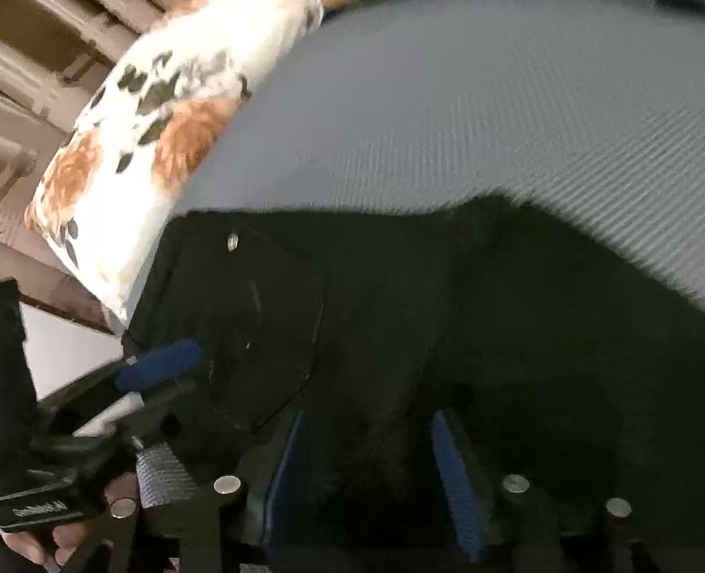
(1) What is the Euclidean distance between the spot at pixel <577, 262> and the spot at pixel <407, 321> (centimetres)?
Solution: approx. 9.2 cm
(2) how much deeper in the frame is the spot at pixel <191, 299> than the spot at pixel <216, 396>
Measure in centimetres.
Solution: approx. 5.2 cm
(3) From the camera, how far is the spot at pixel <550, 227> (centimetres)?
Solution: approx. 15.8 cm
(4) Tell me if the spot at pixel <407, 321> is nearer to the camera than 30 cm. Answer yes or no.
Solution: yes
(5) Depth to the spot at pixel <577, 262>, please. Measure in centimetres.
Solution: approx. 14.6 cm
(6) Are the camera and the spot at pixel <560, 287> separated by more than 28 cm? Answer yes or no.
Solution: no
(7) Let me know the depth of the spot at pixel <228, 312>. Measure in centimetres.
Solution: approx. 26.9 cm
